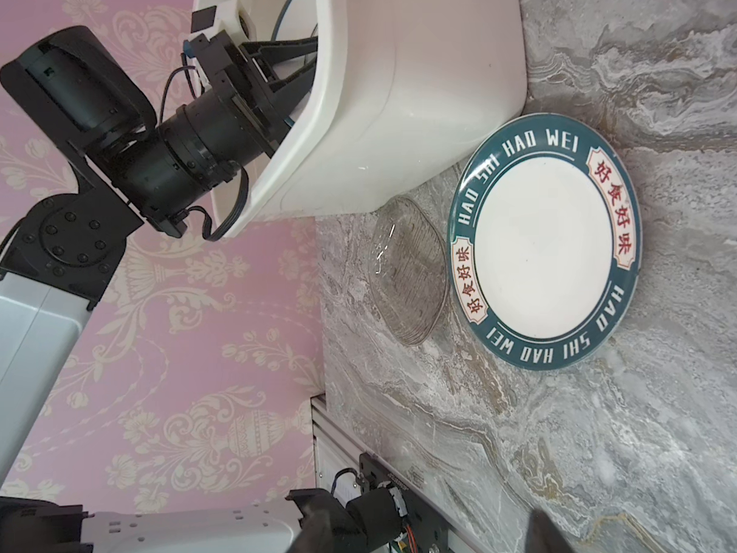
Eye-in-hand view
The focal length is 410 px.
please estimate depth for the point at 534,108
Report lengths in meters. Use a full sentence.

From the lens, the point at 534,108 is about 0.312 meters away.

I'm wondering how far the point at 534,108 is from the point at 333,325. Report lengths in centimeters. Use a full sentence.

In the real scene, the point at 333,325 and the point at 534,108 are separated by 45.5 centimeters, point to point.

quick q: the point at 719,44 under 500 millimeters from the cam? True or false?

True

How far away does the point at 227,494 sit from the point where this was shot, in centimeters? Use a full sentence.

Seen from the camera, the point at 227,494 lies at a depth of 75.3 centimeters.

